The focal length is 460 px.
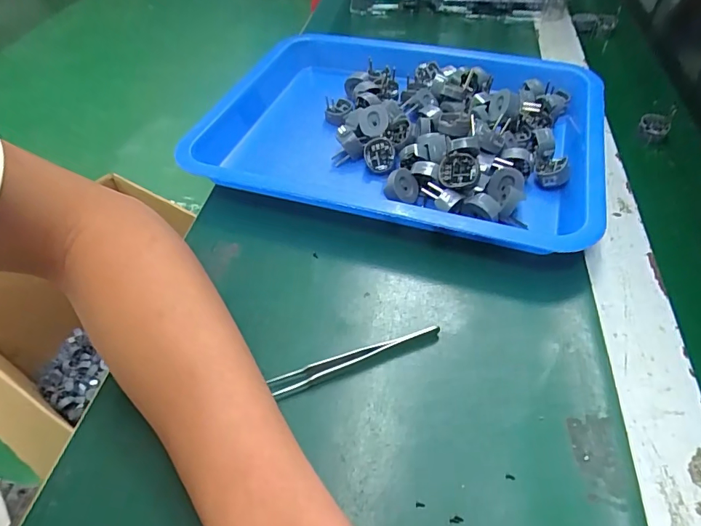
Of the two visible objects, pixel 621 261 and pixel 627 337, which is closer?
pixel 627 337

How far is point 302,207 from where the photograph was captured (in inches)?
14.71

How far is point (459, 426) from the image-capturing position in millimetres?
248

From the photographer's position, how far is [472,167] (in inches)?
13.13

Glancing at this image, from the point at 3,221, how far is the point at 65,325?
885 mm

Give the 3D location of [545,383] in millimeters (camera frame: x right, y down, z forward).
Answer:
(109, 68, 258)

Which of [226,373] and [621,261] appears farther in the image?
[621,261]

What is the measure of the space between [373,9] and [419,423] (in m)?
0.584

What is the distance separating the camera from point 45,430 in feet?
2.086

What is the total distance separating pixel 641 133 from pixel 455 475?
382 millimetres

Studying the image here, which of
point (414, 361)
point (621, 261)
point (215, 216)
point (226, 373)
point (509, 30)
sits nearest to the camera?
point (226, 373)

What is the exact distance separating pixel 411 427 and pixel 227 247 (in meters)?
0.185

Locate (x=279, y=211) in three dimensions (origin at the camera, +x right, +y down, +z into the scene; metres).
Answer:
(-0.058, -0.043, 0.377)

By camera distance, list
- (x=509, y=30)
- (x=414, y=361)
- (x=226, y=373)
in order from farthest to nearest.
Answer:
(x=509, y=30) → (x=414, y=361) → (x=226, y=373)

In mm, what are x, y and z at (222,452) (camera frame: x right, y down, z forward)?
(-57, 84, 204)

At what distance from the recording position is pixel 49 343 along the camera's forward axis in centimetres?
99.8

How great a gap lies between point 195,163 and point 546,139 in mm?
287

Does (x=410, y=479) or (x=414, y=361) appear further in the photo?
(x=414, y=361)

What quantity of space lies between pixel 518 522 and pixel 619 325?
142mm

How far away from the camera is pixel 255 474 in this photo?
19.7 centimetres

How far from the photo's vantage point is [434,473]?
0.767 feet

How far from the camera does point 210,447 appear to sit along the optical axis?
20.7 centimetres

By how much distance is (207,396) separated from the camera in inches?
8.52
